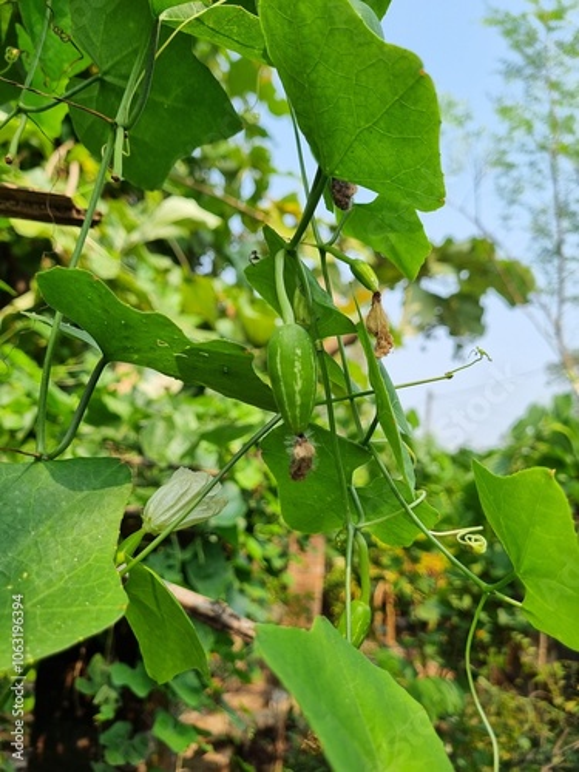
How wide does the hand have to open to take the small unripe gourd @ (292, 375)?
1.5 cm.

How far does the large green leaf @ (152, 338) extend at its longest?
9.0 cm.

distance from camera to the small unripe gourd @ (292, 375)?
40.1 cm.

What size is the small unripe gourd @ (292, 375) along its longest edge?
3.4 cm.

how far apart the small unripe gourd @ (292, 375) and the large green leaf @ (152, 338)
6.7 cm.

